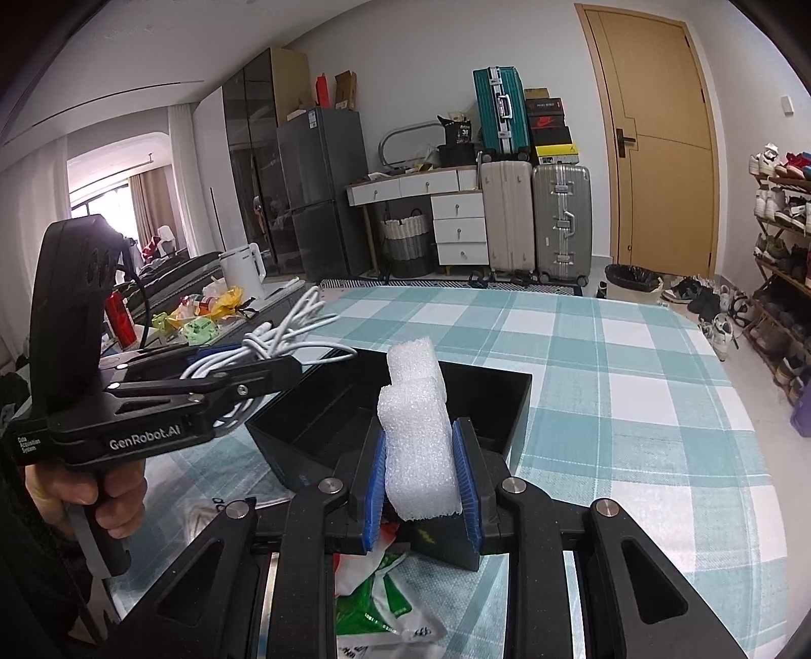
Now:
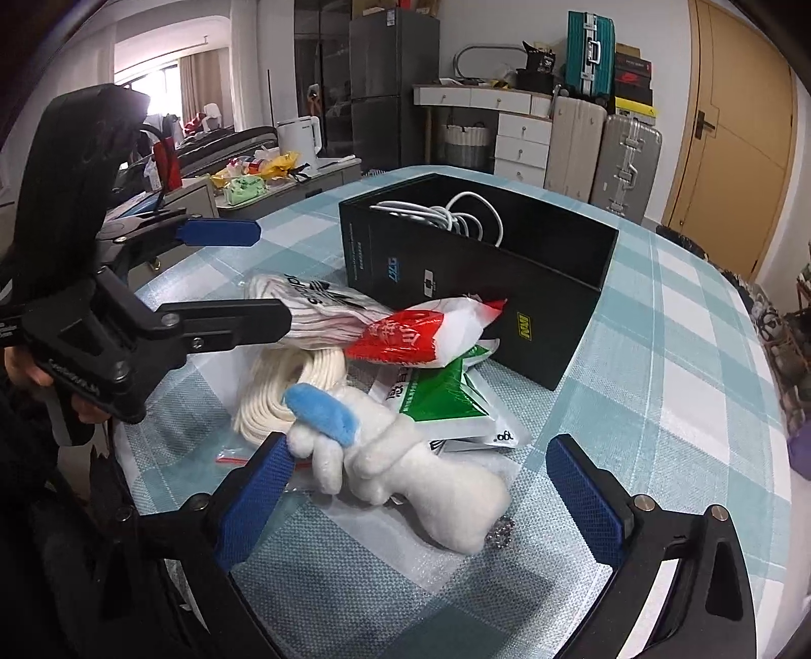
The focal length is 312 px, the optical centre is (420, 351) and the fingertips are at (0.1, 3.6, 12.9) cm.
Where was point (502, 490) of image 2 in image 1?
out of view
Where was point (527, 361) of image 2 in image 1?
[444, 553]
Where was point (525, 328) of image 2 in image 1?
[428, 537]
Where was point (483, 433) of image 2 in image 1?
[395, 640]
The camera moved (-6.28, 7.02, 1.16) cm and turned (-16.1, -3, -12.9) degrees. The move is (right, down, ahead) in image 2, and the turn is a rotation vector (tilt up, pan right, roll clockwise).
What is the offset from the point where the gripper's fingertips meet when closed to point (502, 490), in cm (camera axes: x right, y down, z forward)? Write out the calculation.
In image 1: out of view, so can't triangulate
Depth: about 11.2 cm
Right of the camera: about 3.2 cm
Down from the camera: about 5.5 cm
From the fingertips = (right, down, depth) - fingertips = (3.2, 5.5, 11.2) - (0.1, 3.6, 12.9) = (3.1, 1.9, -1.7) cm
Is that point where the fingertips would close? maybe
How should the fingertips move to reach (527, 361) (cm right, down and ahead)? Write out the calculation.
In image 1: (444, 553)
Lens distortion: too large to triangulate
Depth: about 17.5 cm
Right of the camera: about 6.3 cm
Down from the camera: about 0.6 cm
From the fingertips = (right, down, depth) - fingertips = (6.3, 0.6, 17.5) - (0.1, 3.6, 12.9) = (6.2, -3.0, 4.6) cm
Is that point where the fingertips would close? no
